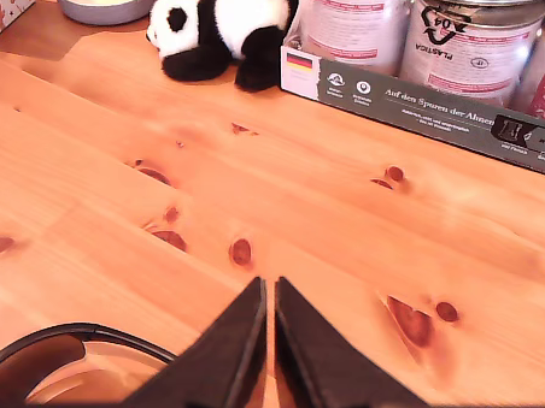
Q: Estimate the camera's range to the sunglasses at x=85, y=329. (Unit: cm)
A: Approx. 36.8 cm
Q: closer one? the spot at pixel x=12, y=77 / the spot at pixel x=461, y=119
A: The spot at pixel x=461, y=119
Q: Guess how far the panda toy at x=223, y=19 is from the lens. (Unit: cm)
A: Approx. 53.3 cm
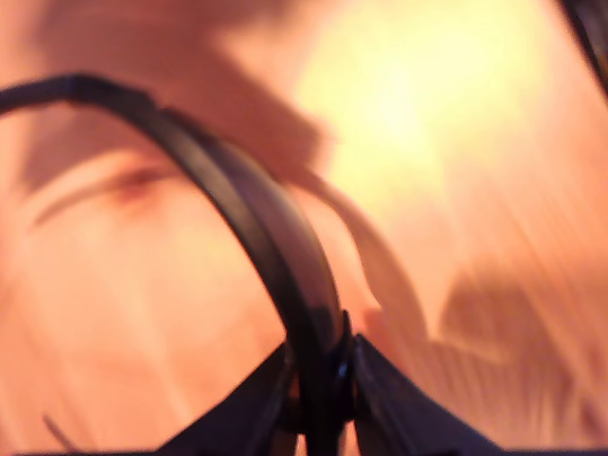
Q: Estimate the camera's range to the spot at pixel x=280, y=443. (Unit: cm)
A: Approx. 10.0 cm
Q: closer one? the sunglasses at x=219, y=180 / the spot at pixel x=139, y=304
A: The sunglasses at x=219, y=180
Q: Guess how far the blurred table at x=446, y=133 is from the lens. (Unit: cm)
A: Approx. 15.6 cm
